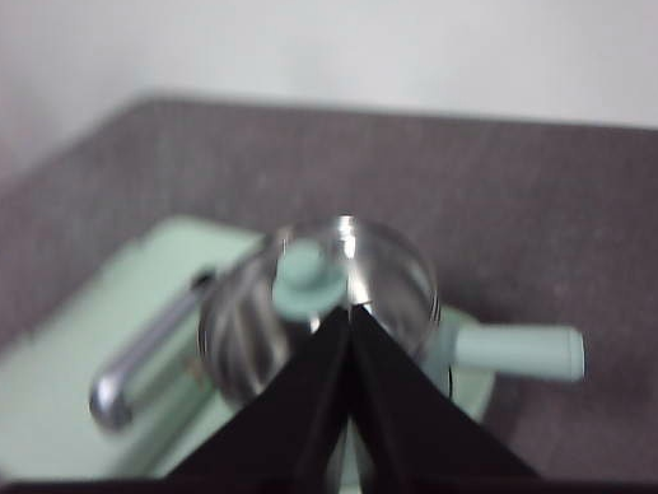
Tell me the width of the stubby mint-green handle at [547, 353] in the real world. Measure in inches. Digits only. 1.2
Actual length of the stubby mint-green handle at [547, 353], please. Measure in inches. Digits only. 2.9
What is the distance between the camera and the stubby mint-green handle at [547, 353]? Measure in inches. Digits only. 13.4
